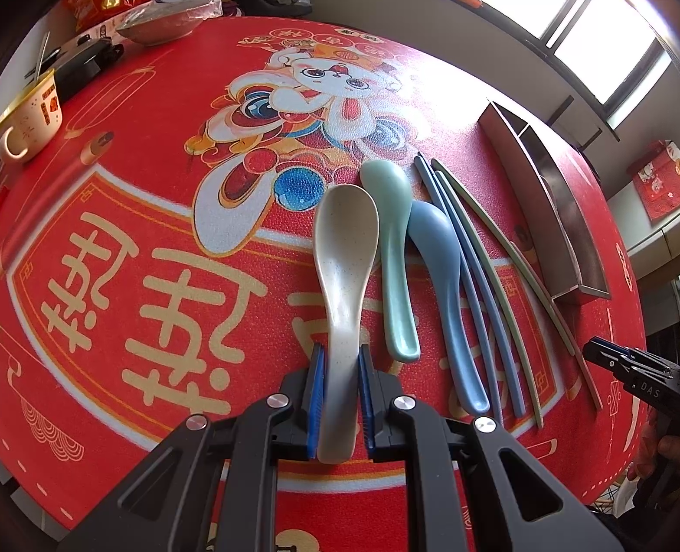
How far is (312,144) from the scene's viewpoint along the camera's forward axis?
7.40 inches

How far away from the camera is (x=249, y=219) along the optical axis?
15.0 cm

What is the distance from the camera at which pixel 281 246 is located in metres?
0.15

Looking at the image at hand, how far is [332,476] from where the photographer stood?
0.344ft

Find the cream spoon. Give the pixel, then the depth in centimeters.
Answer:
[344, 264], 13.7 centimeters

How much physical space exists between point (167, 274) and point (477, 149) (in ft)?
1.04

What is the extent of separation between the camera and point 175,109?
177mm

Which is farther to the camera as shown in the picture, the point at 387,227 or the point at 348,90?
the point at 348,90

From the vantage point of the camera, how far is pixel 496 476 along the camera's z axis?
4.2 cm

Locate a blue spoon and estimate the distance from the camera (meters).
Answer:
[441,272], 0.152 meters

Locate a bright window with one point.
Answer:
[602,42]

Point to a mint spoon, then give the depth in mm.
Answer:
[392, 237], 156 mm

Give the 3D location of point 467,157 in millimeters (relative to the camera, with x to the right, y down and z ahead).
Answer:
(134, -125, 238)

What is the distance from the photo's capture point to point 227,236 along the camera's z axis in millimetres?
142

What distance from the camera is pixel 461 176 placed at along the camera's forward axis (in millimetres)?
219

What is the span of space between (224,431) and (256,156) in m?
0.17

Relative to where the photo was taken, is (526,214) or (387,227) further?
(526,214)

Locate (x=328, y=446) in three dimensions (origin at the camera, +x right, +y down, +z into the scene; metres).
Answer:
(-0.005, 0.075, 0.101)

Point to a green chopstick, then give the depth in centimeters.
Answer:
(493, 272), 17.3 centimeters

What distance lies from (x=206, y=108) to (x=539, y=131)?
2.044 feet

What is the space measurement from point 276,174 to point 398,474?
19.8cm

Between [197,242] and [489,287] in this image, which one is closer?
[197,242]

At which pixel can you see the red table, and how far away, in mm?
(146, 167), 147 mm
